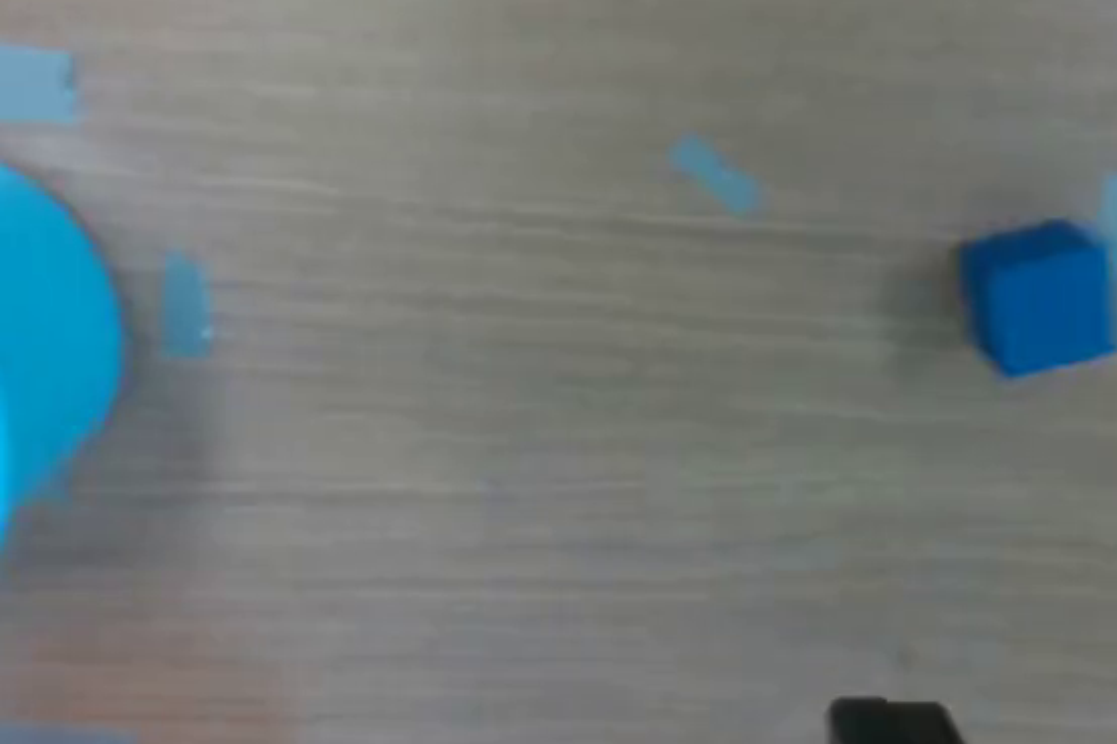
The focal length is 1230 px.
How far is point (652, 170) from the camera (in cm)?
28.0
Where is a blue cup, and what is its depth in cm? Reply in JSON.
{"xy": [61, 313], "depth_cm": 26.0}
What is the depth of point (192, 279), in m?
0.289
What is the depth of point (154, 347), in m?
0.295
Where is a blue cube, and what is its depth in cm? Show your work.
Position in the image: (1037, 283)
Edges: (971, 313), (1112, 280)
Size in the image = sqrt((1112 - 971)^2 + (313 - 280)^2) = 145 px
Physical size: about 3.1 cm
Depth = focal length * physical size / size in the image = 1230 * 3.1 / 145 = 26.3 cm
